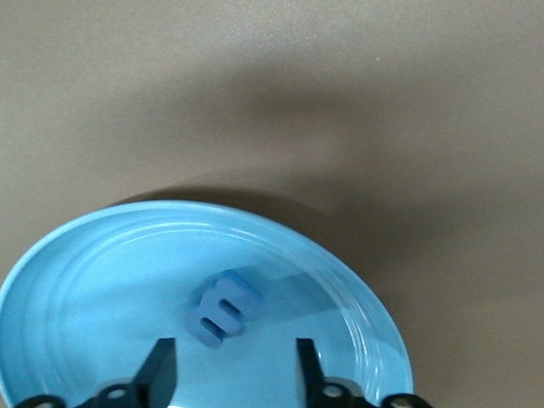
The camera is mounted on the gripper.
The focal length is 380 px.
The gap between the jaw tips and the blue plate at column 71, row 299 is about 3 in.
